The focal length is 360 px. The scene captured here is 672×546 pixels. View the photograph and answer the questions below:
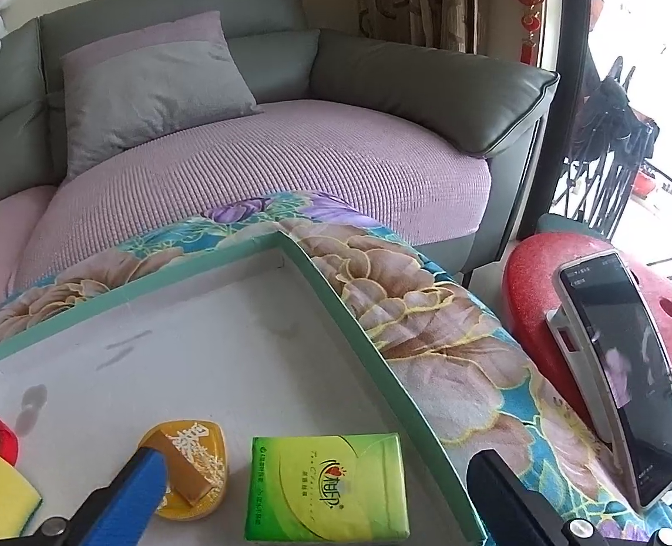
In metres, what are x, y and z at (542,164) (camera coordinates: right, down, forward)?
(0.687, -0.394, 1.042)

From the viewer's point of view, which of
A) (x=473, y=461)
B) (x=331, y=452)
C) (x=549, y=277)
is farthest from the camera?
(x=549, y=277)

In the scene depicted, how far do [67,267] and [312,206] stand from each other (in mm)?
291

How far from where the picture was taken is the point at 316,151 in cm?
50.7

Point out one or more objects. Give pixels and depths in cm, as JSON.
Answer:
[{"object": "tissue pack", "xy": [328, 487], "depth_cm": 12.1}]

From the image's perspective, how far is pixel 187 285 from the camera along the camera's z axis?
243 mm

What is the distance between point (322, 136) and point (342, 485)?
52.5cm

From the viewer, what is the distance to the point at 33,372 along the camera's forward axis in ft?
0.644

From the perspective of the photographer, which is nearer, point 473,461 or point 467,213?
point 473,461

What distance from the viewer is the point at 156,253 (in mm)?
305

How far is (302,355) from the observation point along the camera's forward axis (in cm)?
20.2

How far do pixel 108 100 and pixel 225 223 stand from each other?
20.18 inches

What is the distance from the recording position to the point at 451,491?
0.121m

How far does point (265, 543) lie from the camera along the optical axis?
0.107 metres

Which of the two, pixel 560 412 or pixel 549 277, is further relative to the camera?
pixel 549 277

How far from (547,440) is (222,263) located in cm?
23.4

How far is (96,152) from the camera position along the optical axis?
0.564 meters

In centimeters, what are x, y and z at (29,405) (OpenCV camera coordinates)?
(-21.6, 8.1, 17.3)
